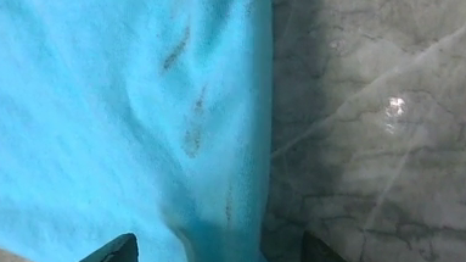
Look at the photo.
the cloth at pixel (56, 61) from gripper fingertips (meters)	0.084
